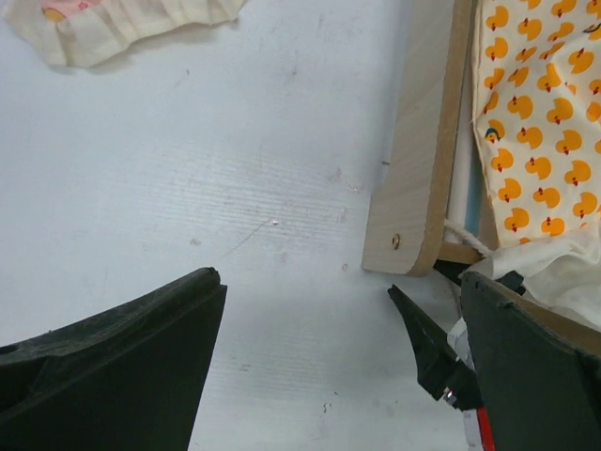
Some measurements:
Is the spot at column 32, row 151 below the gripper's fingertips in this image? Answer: no
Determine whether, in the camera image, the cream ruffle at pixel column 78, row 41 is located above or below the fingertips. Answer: above
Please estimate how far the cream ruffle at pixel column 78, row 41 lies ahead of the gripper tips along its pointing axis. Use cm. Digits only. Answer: 24.4
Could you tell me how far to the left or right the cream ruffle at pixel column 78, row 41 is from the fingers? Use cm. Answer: left by 22.3
